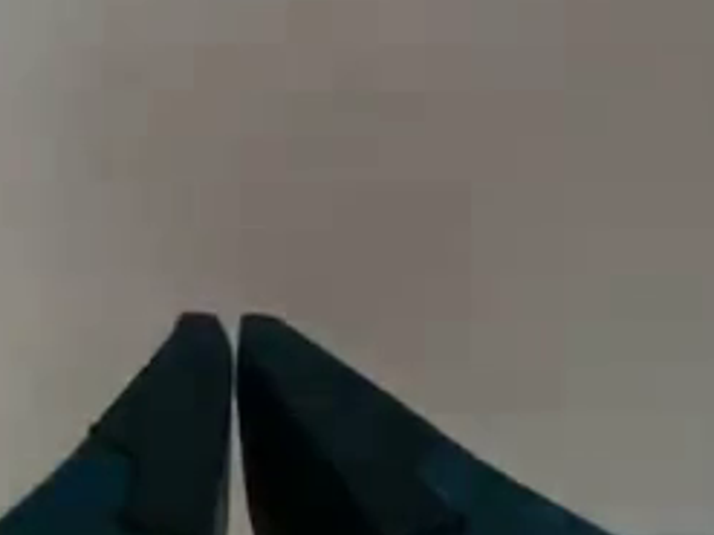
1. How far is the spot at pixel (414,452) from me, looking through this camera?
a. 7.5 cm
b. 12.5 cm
a.
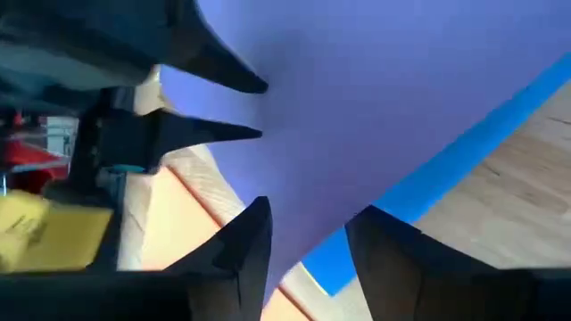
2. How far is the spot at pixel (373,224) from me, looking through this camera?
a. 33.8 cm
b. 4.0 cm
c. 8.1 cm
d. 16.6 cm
c.
